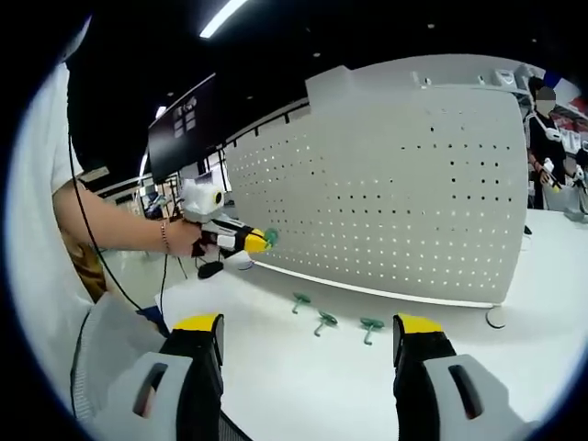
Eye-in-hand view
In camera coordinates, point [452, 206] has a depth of 236 millimeters.
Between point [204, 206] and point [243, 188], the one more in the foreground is point [204, 206].
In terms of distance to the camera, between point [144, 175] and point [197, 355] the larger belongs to point [144, 175].
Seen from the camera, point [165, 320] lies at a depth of 359 millimeters.
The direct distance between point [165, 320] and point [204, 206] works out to 333 millimeters.
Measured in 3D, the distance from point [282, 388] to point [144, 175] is 6209 millimeters.
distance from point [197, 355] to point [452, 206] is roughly 336 millimeters
